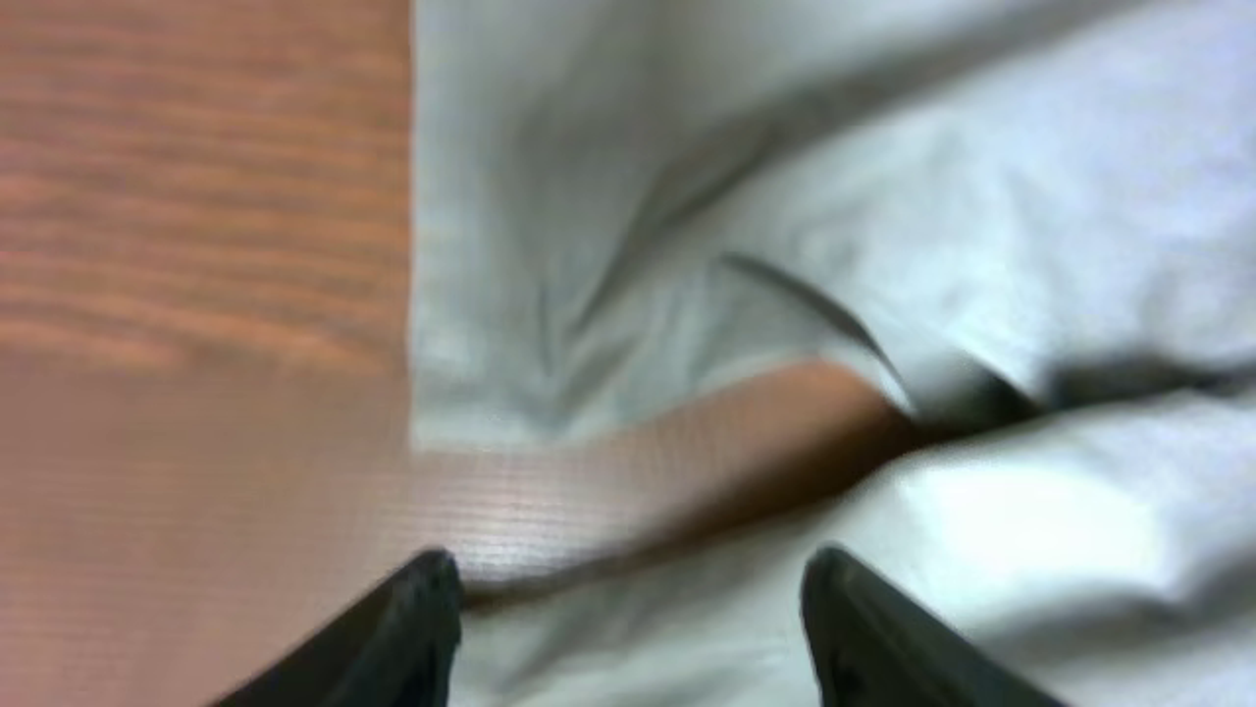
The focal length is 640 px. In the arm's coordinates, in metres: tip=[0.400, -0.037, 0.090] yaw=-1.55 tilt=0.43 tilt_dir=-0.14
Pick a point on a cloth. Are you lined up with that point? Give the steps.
Cloth: at (917, 189)
Where the gripper would land: (605, 454)
Gap right in the image: about 0.097 m
Gap up in the image: about 0.084 m
Image right, in the arm's axes = (cos(yaw), sin(yaw)) = (cos(-1.55), sin(-1.55)) = (0.021, -1.000)
Image up, in the arm's axes = (-sin(yaw), cos(yaw)) = (1.000, 0.021)
Move = gap right * image right + gap up * image up = 0.097 * (0.021, -1.000) + 0.084 * (1.000, 0.021) = (0.086, -0.095) m
Target = tip + move = (0.400, -0.037) + (0.086, -0.095) = (0.486, -0.132) m
Length of the move = sqrt(0.086^2 + (-0.095)^2) = 0.128 m
Lined up (within 0.02 m)? 0.128 >= 0.02, so no
